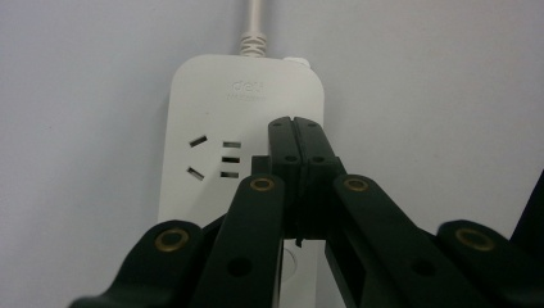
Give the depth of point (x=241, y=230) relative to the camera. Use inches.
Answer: Roughly 2.4 inches.
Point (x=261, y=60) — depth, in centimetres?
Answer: Point (x=261, y=60) sits about 12.6 centimetres away.
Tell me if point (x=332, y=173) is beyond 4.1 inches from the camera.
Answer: nope
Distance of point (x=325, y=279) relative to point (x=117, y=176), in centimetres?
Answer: That's roughly 12.4 centimetres.
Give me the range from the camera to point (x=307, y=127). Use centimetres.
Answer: Depth: 10.2 centimetres.
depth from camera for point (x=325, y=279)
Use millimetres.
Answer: It's about 148 millimetres away.
